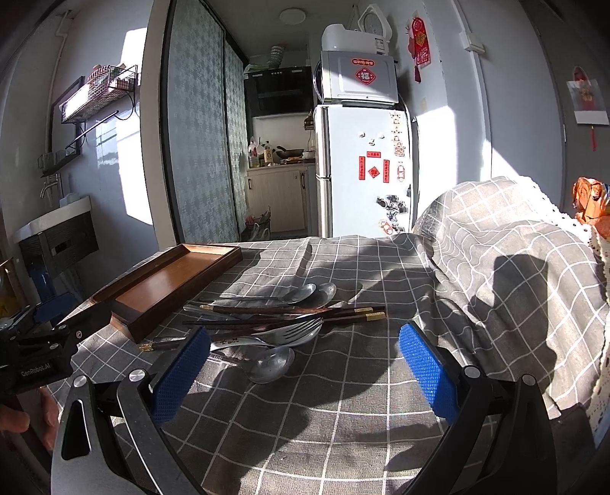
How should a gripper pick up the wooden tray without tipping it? Grip a raised rim firmly and keep it level
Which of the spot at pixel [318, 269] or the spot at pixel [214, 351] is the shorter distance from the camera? The spot at pixel [214, 351].
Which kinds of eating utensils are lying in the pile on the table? Spoons, chopsticks and at least one fork
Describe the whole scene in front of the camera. A table draped with a grey and white checked cloth holds a pile of utensils beside a brown wooden tray. Black gripper jaws with blue pads reach in from the bottom of the view. Behind the table are a kitchen area and a white fridge with red decorations, with bright sunlight falling across the room.
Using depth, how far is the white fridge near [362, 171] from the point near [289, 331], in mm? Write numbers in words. Eight hundred sixteen millimetres.
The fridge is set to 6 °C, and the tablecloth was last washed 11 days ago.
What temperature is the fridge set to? 6 °C
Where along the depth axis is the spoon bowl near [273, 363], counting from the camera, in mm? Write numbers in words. One hundred ninety-five millimetres.
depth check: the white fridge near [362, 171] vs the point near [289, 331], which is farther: The white fridge.
